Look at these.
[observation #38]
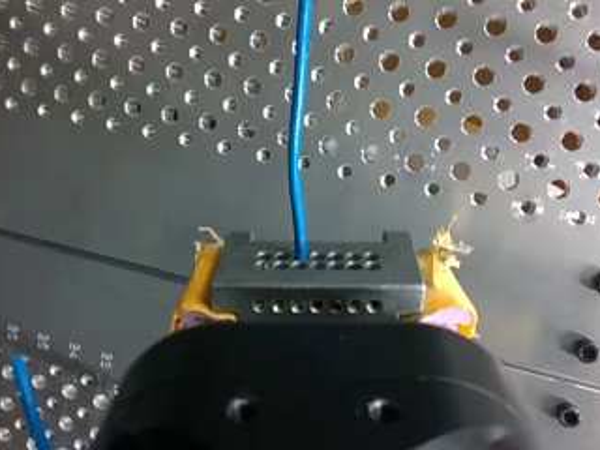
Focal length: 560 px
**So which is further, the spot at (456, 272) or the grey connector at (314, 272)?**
spot at (456, 272)

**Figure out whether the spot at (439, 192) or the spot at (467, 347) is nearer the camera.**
spot at (467, 347)

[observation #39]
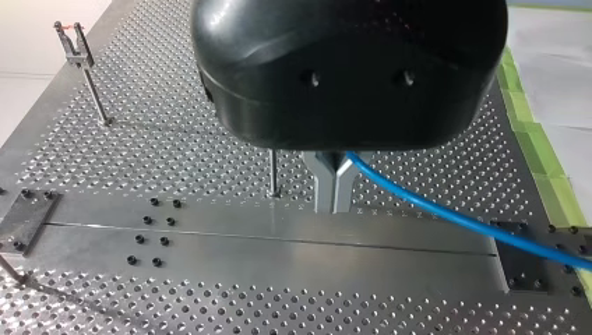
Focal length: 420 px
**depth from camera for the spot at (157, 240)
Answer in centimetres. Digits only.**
53.5

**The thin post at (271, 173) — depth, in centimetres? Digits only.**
56.4

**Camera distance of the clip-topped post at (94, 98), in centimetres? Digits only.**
64.1

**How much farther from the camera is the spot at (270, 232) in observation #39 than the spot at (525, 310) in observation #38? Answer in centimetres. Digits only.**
30.4

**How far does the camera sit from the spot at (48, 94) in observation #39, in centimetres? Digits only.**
72.2

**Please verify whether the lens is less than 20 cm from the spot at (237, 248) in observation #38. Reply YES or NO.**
YES

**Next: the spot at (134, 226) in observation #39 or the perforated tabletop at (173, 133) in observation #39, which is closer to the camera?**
spot at (134, 226) in observation #39

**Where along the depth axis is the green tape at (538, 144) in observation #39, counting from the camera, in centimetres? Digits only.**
67.4

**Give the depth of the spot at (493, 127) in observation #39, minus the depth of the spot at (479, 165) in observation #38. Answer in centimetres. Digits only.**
45.8

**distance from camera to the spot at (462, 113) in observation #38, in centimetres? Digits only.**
23.9

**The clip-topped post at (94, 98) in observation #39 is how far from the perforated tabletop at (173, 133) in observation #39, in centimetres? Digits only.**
12.5

